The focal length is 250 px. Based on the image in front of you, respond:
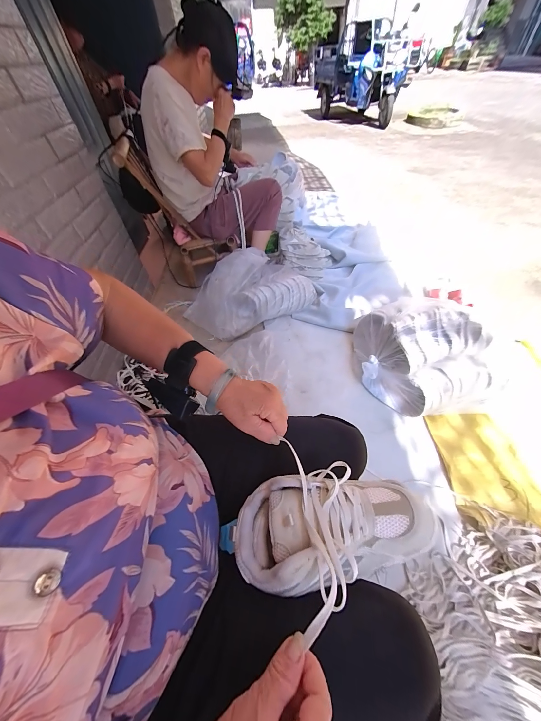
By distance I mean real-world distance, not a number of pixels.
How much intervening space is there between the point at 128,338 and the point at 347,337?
3.119ft

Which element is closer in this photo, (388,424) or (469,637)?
(469,637)

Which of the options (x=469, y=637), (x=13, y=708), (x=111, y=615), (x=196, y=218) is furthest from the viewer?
(x=196, y=218)

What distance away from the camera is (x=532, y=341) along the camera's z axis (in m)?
1.074

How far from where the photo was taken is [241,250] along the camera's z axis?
1.095 meters

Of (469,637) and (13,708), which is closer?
(13,708)

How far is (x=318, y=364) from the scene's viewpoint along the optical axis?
0.999 meters

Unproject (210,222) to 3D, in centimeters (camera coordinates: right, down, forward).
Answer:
(-27.6, -63.0, 116.0)

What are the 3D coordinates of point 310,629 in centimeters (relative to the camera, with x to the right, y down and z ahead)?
(3.4, 22.6, 21.3)

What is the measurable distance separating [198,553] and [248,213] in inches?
51.89

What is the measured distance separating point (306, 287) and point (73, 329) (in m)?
1.034

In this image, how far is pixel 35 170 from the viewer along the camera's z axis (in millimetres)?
692

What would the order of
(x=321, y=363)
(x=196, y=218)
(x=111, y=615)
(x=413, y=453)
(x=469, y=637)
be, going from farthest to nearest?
1. (x=196, y=218)
2. (x=321, y=363)
3. (x=413, y=453)
4. (x=469, y=637)
5. (x=111, y=615)

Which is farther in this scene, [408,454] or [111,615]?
[408,454]

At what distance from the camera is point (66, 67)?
3.796 feet

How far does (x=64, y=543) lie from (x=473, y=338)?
1.043 metres

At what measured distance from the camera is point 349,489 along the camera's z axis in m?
0.313

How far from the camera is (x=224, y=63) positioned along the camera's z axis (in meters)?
0.930

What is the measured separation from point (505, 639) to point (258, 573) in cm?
64.6

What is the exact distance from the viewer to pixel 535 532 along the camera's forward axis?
0.616m

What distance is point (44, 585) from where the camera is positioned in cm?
14.2

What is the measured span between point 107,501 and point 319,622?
0.203 meters

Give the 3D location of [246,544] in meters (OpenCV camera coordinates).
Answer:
(-0.027, 0.209, 0.288)
